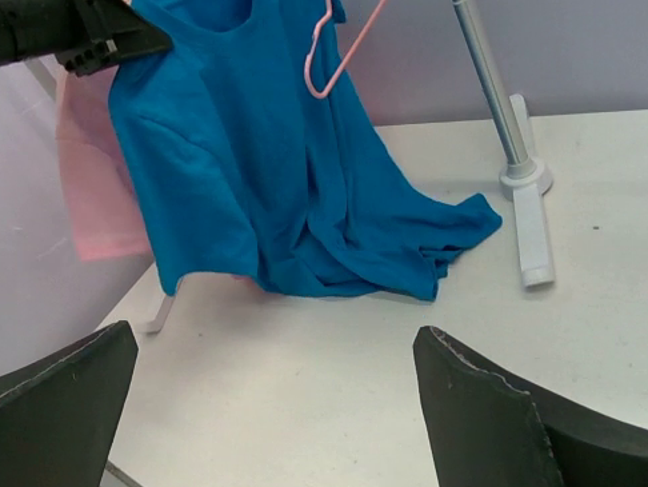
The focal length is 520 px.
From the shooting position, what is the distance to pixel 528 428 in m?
0.083

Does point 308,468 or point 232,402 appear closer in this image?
point 308,468

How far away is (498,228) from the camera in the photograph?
25.77 inches

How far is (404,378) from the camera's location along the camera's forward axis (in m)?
0.554

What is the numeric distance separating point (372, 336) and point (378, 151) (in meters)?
0.297

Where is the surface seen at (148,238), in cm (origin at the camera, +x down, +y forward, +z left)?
(-0.5, 53.4, 18.2)

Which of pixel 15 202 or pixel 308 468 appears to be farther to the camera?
pixel 15 202

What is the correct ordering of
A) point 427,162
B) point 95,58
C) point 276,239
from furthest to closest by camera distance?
point 427,162 > point 276,239 > point 95,58

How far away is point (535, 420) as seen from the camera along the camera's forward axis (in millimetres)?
84

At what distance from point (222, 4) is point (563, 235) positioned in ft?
1.499

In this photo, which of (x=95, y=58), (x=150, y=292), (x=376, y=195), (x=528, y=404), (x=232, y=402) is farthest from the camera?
(x=150, y=292)

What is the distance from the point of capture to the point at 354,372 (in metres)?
0.586

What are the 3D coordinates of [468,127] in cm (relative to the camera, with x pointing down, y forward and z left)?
(-17.9, 83.9, -22.4)

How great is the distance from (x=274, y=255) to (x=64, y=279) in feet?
1.374

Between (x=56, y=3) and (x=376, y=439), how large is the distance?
0.483m

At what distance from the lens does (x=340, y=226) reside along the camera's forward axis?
2.336 ft

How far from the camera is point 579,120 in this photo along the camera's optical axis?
73.7 centimetres

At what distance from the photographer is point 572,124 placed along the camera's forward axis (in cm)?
73.7

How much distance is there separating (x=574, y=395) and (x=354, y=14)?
64.1 centimetres

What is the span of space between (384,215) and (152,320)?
15.33 inches

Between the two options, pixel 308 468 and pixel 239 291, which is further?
pixel 239 291

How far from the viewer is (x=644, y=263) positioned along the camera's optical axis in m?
0.536

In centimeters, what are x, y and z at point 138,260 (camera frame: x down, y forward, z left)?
(3.3, 97.7, 35.5)
